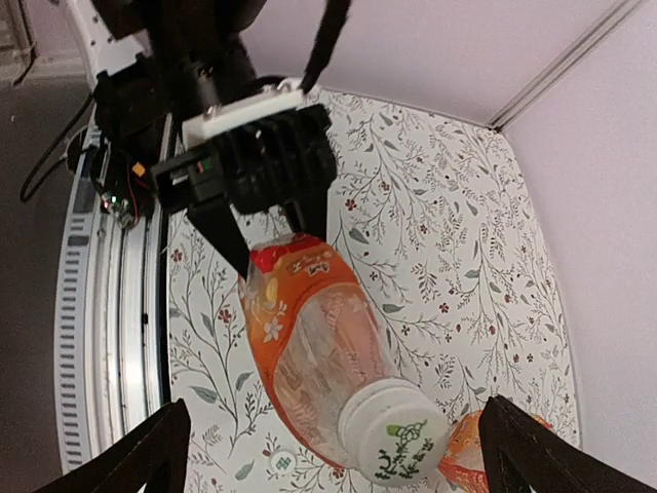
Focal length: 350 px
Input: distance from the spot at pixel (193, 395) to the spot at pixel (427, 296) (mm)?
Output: 342 millimetres
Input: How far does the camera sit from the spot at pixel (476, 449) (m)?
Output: 0.366 metres
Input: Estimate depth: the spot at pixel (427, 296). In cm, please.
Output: 49.4 centimetres
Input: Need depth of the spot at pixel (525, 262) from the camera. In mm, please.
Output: 605 millimetres
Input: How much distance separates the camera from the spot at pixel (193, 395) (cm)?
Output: 34.0 centimetres
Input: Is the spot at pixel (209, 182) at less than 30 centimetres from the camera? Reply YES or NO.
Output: YES
